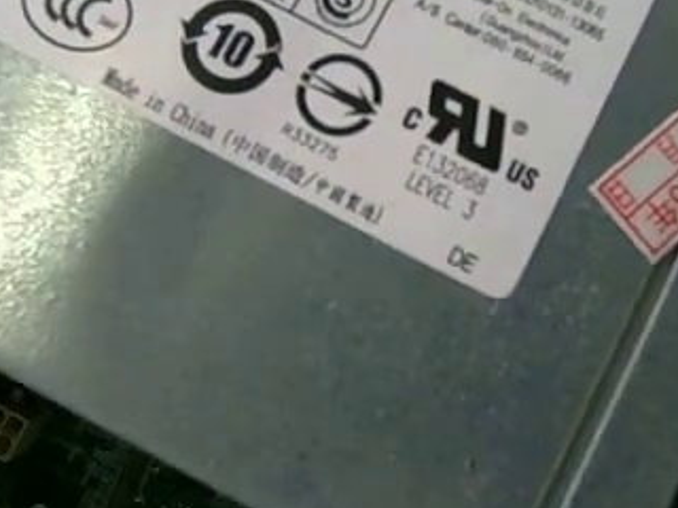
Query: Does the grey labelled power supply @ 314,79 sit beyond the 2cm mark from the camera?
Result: yes
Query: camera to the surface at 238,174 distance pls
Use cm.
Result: 5.8cm
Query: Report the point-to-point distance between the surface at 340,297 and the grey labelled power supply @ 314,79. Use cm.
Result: 1.5cm
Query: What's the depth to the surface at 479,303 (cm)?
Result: 5.7cm
